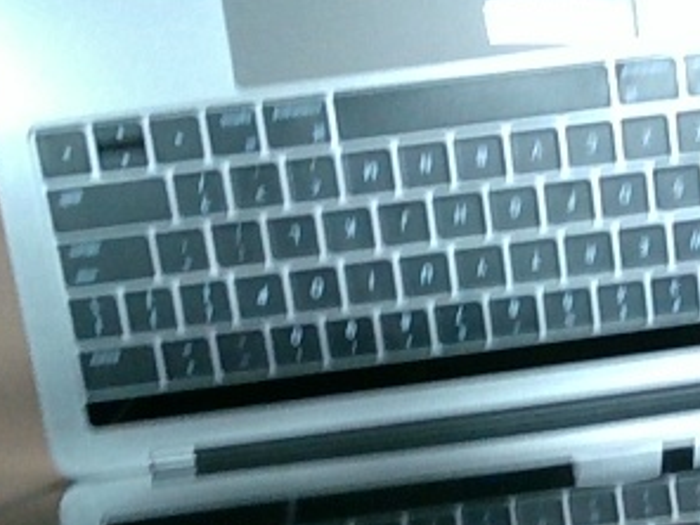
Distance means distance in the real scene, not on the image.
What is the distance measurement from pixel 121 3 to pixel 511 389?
18.1cm

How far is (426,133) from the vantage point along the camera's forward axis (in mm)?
308

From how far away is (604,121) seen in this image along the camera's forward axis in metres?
0.301

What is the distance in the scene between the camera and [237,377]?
0.324 m

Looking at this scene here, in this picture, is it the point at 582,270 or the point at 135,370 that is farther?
the point at 135,370

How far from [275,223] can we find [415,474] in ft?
0.314

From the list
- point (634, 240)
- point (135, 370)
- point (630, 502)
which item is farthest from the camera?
point (135, 370)

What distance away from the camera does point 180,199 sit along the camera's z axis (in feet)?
1.049

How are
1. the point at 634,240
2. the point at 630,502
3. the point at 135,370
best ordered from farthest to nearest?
the point at 135,370 > the point at 634,240 > the point at 630,502

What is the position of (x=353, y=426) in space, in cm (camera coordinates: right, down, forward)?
(0.2, 5.8, 32.2)

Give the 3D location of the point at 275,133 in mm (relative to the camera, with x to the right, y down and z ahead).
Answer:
(-23, -42, 314)

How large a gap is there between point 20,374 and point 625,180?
0.722 feet

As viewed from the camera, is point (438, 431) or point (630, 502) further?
point (438, 431)

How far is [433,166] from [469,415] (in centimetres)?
8.7

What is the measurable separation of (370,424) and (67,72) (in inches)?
6.05

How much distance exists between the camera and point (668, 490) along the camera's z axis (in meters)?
0.259

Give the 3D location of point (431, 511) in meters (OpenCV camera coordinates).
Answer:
(0.025, 0.076, 0.275)

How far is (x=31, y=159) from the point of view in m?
0.325

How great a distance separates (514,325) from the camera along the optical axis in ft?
1.021

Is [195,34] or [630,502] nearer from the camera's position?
[630,502]

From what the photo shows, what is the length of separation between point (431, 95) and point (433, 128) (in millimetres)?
11

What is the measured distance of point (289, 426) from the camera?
32.5 centimetres

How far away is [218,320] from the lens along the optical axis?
32.3cm
